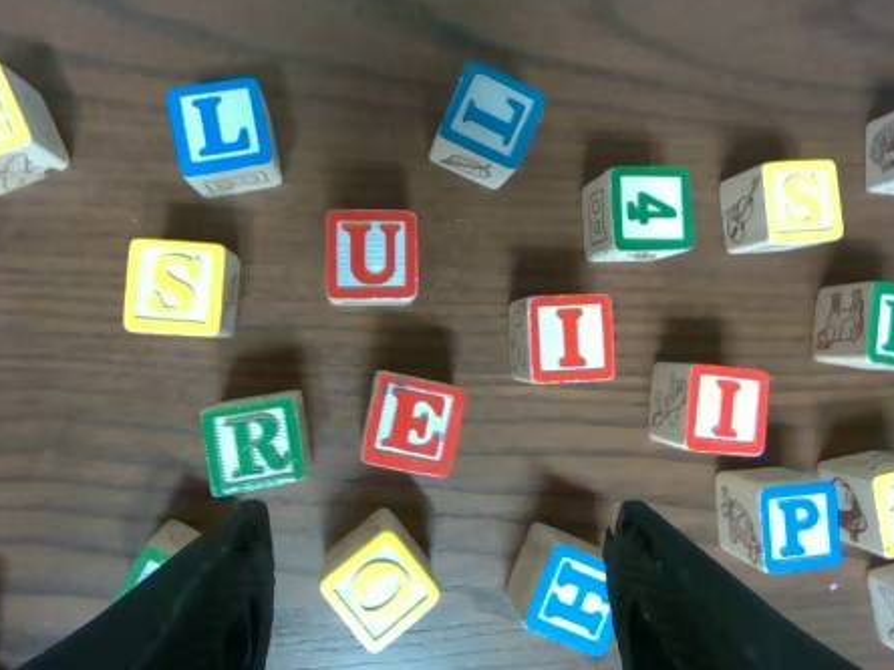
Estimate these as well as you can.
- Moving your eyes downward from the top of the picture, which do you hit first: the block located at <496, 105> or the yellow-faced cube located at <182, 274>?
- the block
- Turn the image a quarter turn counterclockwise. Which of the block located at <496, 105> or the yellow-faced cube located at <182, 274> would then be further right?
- the yellow-faced cube
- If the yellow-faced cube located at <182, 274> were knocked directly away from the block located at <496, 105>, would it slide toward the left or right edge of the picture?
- left
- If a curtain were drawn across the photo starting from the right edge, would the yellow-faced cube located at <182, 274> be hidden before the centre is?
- no
